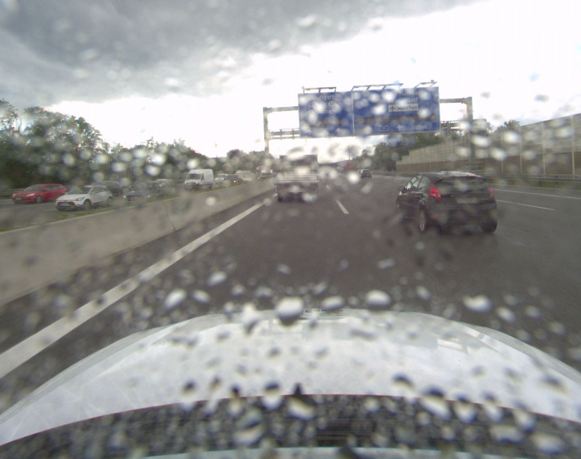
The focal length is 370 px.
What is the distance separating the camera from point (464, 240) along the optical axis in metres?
6.93

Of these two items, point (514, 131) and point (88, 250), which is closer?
point (88, 250)

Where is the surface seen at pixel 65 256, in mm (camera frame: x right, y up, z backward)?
(-3393, -369, -5989)

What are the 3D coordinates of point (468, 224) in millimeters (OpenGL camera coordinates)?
(3303, 98, -6866)

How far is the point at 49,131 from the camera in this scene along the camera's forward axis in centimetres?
7966

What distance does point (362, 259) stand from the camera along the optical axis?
6.50 meters

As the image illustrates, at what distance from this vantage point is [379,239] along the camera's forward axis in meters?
8.26

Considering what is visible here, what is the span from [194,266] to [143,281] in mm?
844

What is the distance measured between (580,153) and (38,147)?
83.6 metres

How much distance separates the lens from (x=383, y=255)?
6.69 m

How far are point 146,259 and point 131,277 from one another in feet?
3.19

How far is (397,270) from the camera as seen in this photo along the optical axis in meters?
5.86

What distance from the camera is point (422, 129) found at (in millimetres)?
43138

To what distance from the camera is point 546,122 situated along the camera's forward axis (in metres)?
32.5

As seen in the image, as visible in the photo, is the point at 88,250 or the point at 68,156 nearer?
the point at 88,250

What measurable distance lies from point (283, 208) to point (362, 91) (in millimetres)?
32603

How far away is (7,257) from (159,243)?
3.51m

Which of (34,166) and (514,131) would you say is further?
(34,166)

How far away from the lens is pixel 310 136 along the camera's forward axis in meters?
44.3

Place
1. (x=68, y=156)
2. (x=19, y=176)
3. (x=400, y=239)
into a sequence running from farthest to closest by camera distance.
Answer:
(x=68, y=156) → (x=19, y=176) → (x=400, y=239)

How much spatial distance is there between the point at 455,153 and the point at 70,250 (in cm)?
5890

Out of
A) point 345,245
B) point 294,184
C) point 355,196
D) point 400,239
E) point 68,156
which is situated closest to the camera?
point 345,245

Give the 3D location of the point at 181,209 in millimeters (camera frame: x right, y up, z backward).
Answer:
(-3104, 621, -10956)
